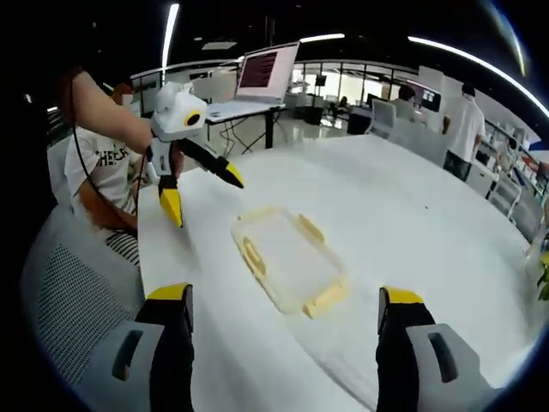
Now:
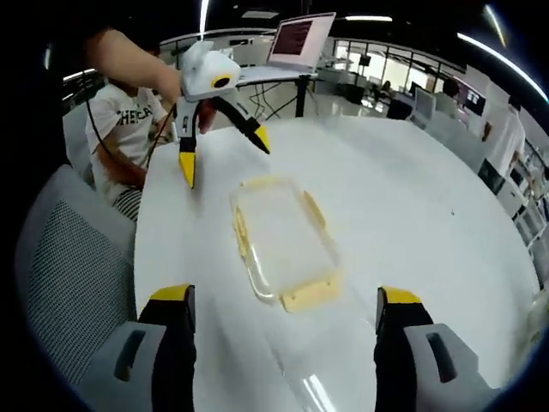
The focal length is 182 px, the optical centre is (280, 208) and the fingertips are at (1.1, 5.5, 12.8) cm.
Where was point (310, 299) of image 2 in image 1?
[329, 303]
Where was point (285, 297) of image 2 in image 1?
[308, 305]
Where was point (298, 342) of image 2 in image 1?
[326, 342]
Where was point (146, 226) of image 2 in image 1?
[151, 267]
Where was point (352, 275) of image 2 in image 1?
[358, 278]
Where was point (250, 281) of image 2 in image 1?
[270, 298]
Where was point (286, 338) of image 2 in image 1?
[314, 341]
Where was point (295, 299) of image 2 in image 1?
[316, 306]
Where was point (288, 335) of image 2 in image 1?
[316, 338]
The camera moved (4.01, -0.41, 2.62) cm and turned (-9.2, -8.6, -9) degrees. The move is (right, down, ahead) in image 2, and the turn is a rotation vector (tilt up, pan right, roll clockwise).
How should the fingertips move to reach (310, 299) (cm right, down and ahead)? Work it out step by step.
In image 1: (329, 303)
Lens distortion: significant, but it mostly cancels in the depth
Without the rotation = (329, 303) rotated by (9.2, 8.6, 9) degrees = (342, 280)
Disparity in x = 342 - 310 = 32 px
Pixels from centre = 342 - 280 = 62 px
Depth = (focal length × move right - pixels from centre × move ahead) / disparity = (182 × 4.01 - 62 × 2.62) / 32 = (729.82 - 162.44) / 32 = 567.38 / 32 = 17.7 cm
Right of the camera ≈ 3.2 cm
Down from the camera ≈ 9.8 cm
Offset = (right, down, depth) - fingertips = (3.2, 9.8, 17.7) - (1.1, 5.5, 12.8) = (2.1, 4.3, 4.9) cm
If I closed now, would that point be between the fingertips? no
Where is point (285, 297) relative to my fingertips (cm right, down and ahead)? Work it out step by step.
In image 1: (308, 305)
Lens distortion: significant, but it mostly cancels in the depth
Without the rotation = (308, 305) rotated by (9.2, 8.6, 9) degrees = (321, 277)
Disparity in x = 321 - 285 = 36 px
Pixels from centre = 321 - 280 = 41 px
Depth = (focal length × move right - pixels from centre × move ahead) / disparity = (182 × 4.01 - 41 × 2.62) / 36 = (729.82 - 107.42) / 36 = 622.4 / 36 = 17.3 cm
Right of the camera ≈ 0.4 cm
Down from the camera ≈ 9.2 cm
Offset = (right, down, depth) - fingertips = (0.4, 9.2, 17.3) - (1.1, 5.5, 12.8) = (-0.7, 3.7, 4.5) cm
If I closed now, would that point be between the fingertips? no
